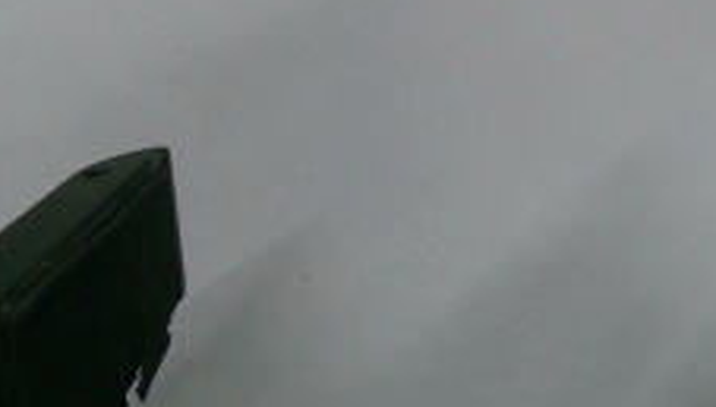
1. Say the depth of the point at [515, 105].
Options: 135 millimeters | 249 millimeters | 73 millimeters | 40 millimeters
135 millimeters
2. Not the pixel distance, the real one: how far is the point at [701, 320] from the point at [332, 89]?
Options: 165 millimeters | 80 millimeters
80 millimeters
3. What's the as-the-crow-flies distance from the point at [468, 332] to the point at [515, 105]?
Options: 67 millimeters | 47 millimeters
47 millimeters
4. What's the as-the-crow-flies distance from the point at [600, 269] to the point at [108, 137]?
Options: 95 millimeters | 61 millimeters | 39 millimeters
95 millimeters
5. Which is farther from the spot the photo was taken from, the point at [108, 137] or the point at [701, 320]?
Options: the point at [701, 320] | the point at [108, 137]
the point at [108, 137]
